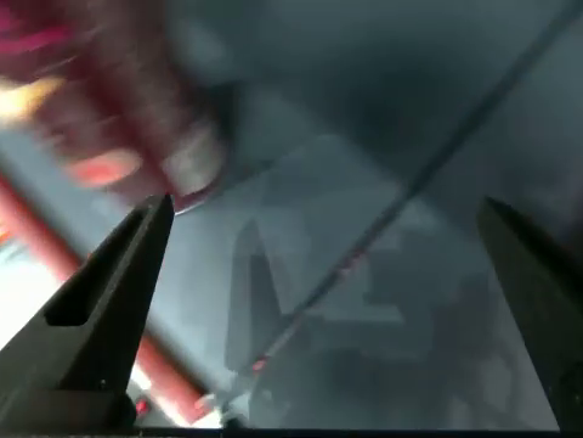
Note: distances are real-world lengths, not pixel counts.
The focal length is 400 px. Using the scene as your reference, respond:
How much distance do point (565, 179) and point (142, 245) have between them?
21.7cm

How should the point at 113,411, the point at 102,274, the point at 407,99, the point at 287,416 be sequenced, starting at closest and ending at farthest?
1. the point at 113,411
2. the point at 102,274
3. the point at 287,416
4. the point at 407,99

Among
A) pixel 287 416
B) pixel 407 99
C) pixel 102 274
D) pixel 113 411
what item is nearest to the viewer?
pixel 113 411

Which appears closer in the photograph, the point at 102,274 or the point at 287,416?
the point at 102,274

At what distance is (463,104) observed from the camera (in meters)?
0.22

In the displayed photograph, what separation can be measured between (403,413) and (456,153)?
0.441 feet

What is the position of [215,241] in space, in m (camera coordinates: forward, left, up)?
(0.202, 0.038, -0.011)

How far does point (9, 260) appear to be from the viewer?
0.20m

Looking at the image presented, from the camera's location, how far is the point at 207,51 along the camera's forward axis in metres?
0.23

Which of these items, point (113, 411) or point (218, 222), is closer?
point (113, 411)

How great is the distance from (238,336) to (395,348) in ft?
0.24

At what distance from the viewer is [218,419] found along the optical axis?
0.18 meters

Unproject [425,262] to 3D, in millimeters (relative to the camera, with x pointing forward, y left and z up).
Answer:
(198, -68, -22)

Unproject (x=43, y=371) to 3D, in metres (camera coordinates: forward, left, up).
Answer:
(0.066, 0.041, -0.025)

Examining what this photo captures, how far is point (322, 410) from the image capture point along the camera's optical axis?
0.578ft

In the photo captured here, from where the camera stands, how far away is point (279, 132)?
0.22 meters

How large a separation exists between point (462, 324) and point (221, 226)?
0.13 m

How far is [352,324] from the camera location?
189 millimetres

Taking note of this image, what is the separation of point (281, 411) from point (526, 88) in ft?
0.71

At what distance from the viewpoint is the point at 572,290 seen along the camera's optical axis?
0.271 ft

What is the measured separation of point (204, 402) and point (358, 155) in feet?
0.47

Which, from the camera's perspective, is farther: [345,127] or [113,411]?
[345,127]

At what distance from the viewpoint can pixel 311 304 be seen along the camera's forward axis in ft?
0.63
